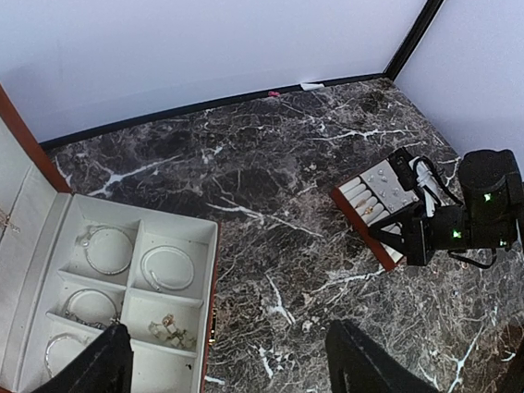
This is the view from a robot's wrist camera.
Operator: Sideways, where's the open red-brown box at pixel (209, 254) compared to the fingertips? In centimetres, please.
Robot: 1.9 to the left
Operator: Say the depth of the open red-brown box at pixel (209, 254). In centimetres, please. Just the number.
Robot: 33.4
